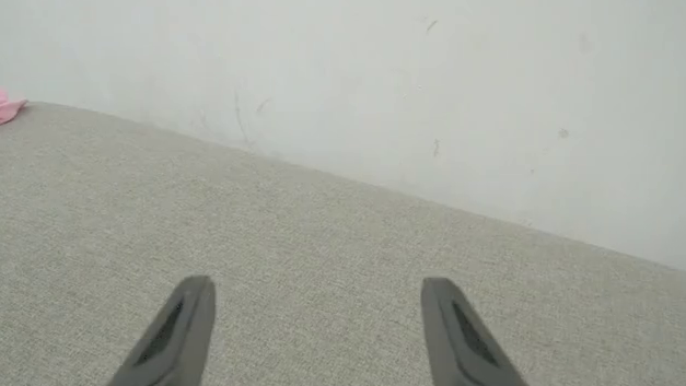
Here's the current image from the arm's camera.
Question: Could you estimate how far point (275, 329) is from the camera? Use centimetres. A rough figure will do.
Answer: 30

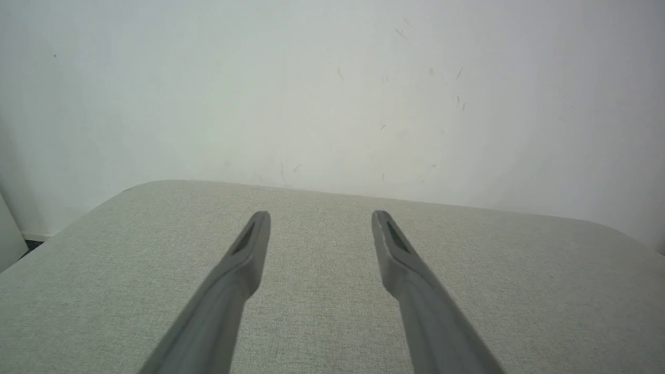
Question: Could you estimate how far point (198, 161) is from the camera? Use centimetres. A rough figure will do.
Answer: 65

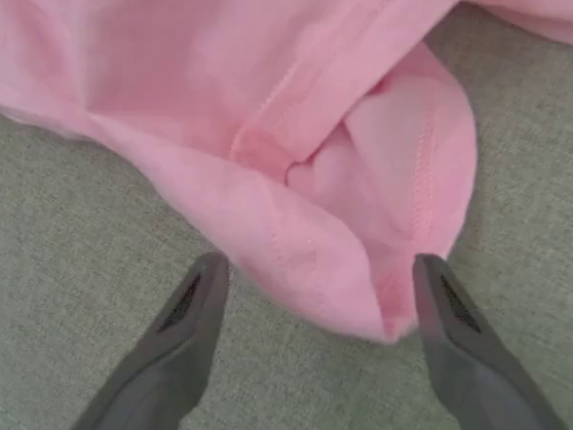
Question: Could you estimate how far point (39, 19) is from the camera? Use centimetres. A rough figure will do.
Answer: 16

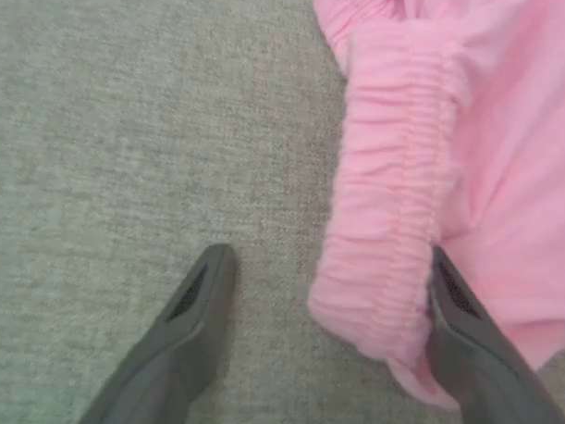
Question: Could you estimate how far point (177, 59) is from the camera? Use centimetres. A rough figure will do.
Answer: 13

